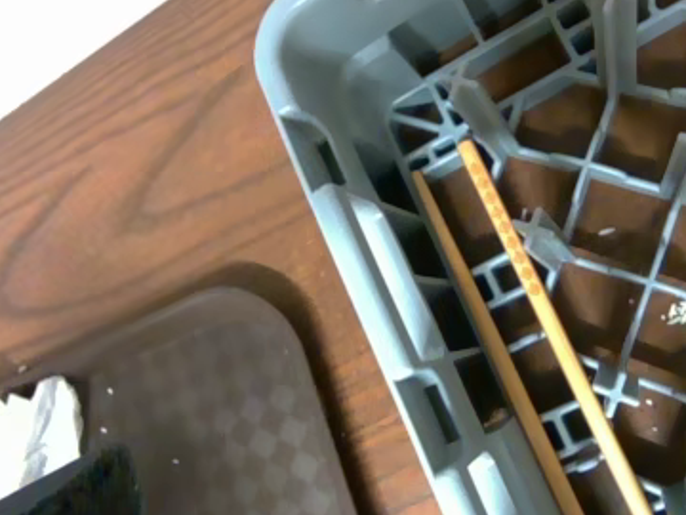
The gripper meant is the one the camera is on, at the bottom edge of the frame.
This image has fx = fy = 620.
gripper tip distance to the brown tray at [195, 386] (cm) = 25.7
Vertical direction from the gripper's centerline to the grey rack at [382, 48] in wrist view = up
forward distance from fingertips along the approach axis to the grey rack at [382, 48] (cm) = 18.7
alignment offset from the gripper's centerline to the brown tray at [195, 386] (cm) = 12.4 to the left, 11.7 down
